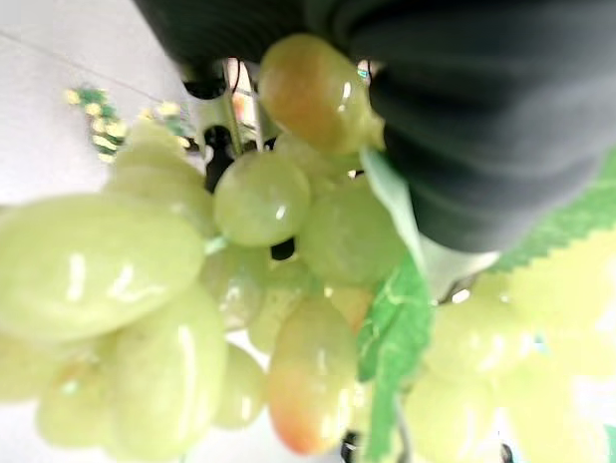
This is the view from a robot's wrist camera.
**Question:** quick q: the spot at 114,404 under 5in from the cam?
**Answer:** Yes

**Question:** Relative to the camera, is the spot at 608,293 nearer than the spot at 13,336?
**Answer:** No

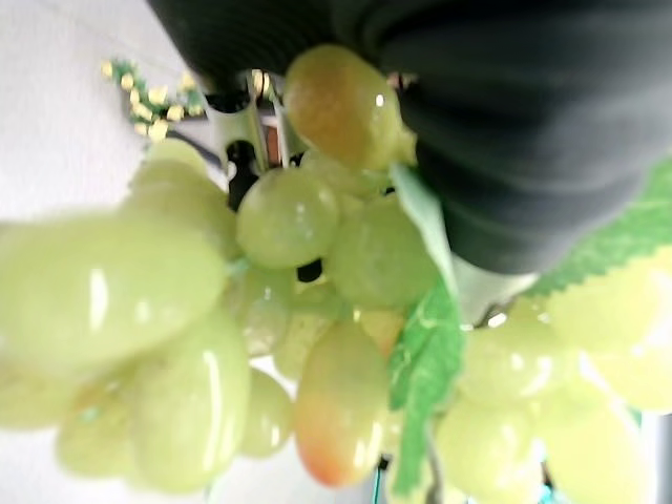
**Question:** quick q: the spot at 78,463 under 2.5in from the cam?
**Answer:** No

